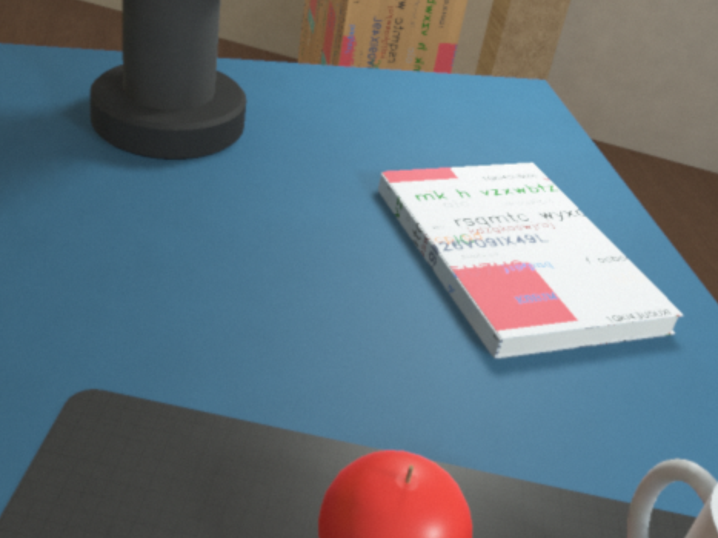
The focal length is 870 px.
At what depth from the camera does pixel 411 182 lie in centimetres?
74.2

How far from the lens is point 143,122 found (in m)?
0.72

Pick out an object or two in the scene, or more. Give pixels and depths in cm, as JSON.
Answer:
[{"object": "book", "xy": [525, 260], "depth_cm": 67.1}]

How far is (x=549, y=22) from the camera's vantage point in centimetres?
280.8

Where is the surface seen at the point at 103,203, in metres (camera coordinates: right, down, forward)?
(-0.202, -0.052, 0.678)

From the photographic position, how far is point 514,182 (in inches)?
30.27

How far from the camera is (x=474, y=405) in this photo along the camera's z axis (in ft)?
1.84

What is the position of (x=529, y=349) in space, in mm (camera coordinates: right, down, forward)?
(117, 55, 611)

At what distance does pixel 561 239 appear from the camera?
0.70 metres

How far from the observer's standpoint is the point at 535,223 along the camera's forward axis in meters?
0.72

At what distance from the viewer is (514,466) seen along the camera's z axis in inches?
20.59
